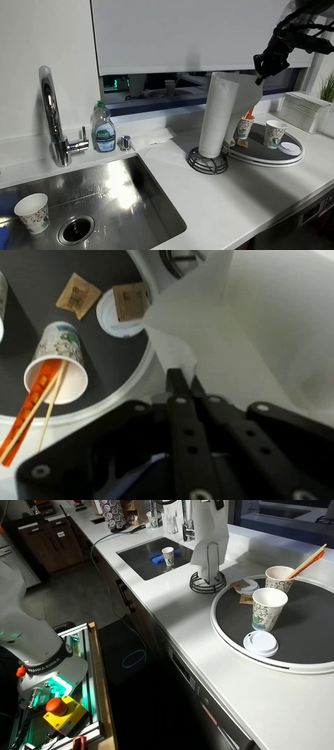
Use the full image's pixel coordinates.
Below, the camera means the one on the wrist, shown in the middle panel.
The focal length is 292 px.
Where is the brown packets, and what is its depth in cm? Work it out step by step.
Position in the image: (78, 296)
Edge pixels: (69, 311), (88, 282)
Span in the image = √((88 − 69)² + (311 − 282)²) = 35 px
True span ≈ 5.6 cm
Depth = focal length × true span ÷ span in the image = 292 × 5.6 ÷ 35 = 46.7 cm
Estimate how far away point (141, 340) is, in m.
0.530
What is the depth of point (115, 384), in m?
0.589
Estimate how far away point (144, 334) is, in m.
0.523
